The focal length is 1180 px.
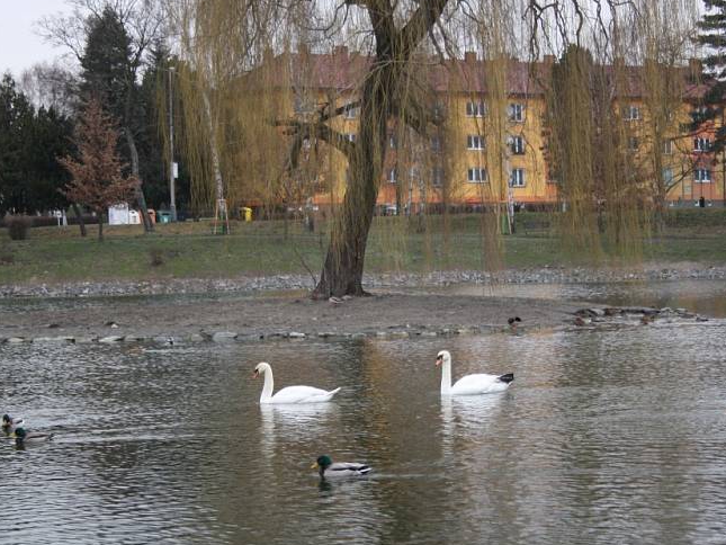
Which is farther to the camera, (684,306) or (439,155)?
(684,306)

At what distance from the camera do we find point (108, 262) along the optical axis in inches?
2213

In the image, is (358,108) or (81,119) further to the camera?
(81,119)

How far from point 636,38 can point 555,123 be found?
2.58 meters

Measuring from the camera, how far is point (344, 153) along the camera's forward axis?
2800 cm

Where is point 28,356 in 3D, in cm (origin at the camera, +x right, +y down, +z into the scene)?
(-766, 192, 2709)

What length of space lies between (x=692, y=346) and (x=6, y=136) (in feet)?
186

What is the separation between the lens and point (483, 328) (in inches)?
1191

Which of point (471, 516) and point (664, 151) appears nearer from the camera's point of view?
point (471, 516)

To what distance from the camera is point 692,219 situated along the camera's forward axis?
230ft

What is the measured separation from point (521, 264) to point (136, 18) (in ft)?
94.5

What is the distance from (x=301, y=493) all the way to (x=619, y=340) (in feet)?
50.4

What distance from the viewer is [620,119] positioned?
88.4ft

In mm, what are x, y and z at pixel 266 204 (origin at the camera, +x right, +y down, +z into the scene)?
(-2452, -1725, 29943)

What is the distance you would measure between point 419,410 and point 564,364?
18.7 ft

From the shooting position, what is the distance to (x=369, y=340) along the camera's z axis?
28440 millimetres

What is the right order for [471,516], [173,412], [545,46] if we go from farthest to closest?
[545,46] > [173,412] > [471,516]

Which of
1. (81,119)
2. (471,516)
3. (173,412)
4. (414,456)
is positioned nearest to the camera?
(471,516)

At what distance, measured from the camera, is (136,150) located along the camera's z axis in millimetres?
79950

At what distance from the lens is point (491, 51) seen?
82.0 feet

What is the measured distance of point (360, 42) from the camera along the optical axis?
86.1ft

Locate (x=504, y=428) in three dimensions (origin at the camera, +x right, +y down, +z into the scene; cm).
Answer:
(199, 219, 1654)

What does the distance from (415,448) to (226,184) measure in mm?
16284
